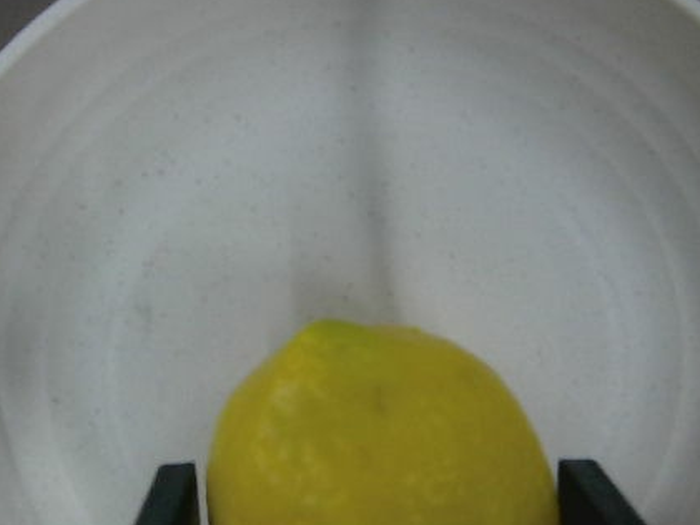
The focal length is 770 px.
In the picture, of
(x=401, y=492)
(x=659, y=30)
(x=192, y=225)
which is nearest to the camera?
(x=401, y=492)

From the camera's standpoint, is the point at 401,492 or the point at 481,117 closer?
the point at 401,492

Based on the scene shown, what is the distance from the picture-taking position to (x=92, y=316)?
0.17 m

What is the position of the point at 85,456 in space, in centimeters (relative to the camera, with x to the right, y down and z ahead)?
(-6.0, 4.4, 17.5)

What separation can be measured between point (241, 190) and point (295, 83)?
25 millimetres

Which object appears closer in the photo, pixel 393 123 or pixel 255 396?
pixel 255 396

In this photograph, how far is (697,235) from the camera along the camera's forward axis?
0.17 meters

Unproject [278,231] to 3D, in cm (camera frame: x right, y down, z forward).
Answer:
(-1.6, -0.7, 16.7)

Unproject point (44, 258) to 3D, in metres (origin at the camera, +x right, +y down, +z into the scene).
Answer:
(-0.065, -0.001, 0.163)

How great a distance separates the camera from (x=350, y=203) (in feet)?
0.55

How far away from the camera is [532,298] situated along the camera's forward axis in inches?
6.85

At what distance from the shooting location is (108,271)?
0.17m

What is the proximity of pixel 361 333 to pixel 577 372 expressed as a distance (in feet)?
0.22

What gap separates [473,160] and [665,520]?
96 mm

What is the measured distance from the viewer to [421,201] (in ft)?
0.55

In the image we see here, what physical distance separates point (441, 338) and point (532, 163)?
4.3 centimetres

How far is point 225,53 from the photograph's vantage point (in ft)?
0.51

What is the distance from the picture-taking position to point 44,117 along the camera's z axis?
0.482 feet

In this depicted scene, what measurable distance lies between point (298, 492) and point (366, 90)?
8.3 centimetres

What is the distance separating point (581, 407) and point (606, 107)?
0.224ft

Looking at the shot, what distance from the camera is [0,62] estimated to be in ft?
0.44

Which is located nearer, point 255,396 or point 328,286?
point 255,396

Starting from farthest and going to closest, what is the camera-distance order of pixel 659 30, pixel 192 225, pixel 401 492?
pixel 192 225, pixel 659 30, pixel 401 492
